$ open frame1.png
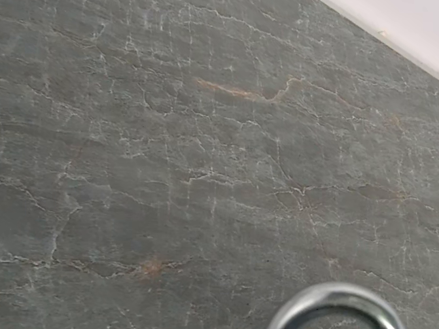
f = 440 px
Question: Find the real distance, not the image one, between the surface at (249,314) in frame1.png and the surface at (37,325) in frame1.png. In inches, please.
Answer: ~5.5in.

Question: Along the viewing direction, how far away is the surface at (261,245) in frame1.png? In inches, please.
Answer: ~14.6in.

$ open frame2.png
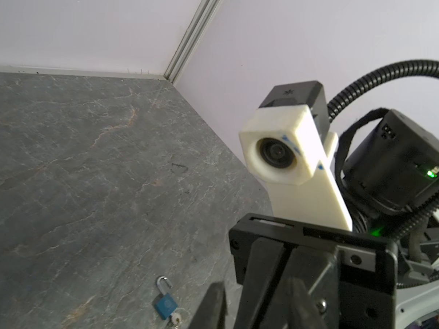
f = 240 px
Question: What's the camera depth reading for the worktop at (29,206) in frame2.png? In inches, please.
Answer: ~14.6in.

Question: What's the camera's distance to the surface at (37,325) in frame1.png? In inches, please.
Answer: ~11.8in.

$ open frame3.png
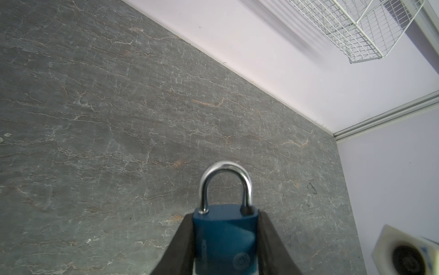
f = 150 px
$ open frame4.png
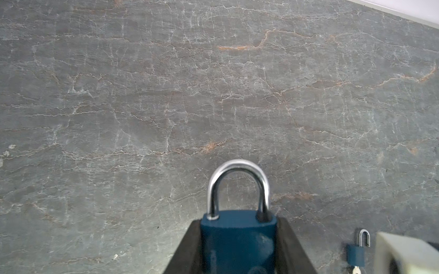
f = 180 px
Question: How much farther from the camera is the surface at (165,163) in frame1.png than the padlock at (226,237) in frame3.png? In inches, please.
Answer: 11.7in.

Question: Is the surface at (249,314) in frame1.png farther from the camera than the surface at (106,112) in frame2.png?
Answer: No.

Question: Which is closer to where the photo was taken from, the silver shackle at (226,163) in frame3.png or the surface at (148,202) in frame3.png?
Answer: The silver shackle at (226,163) in frame3.png.

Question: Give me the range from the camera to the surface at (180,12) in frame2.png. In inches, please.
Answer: ~28.1in.

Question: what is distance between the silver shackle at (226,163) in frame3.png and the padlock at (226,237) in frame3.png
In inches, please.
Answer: ~1.4in.

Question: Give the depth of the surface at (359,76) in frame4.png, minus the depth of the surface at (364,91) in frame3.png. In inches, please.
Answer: -9.9in.

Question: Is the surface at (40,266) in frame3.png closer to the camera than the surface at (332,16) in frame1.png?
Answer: Yes.

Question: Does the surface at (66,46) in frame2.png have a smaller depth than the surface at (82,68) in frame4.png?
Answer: No.

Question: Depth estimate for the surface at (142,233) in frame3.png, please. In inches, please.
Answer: ~10.4in.

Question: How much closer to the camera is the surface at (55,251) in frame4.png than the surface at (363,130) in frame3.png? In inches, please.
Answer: 17.8in.

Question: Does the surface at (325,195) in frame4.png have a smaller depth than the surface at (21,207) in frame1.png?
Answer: Yes.

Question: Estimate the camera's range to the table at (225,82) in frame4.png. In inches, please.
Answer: ~11.9in.

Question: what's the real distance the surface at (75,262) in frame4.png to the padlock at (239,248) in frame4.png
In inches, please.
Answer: ~10.2in.

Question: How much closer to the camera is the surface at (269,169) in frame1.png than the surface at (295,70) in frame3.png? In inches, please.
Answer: 5.8in.

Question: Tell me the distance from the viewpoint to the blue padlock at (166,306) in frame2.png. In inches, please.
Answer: ~14.5in.

